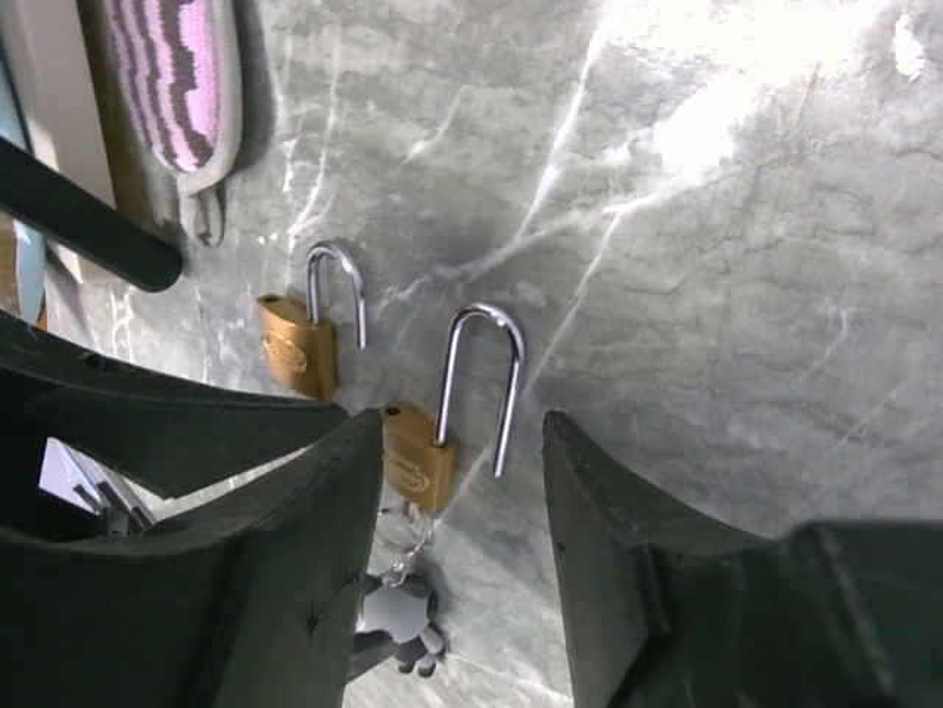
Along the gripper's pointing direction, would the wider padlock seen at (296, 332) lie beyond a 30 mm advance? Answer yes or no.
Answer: Yes.
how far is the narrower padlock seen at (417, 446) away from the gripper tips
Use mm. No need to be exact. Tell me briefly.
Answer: 40 mm away.
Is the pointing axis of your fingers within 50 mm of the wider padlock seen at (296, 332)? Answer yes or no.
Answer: No.
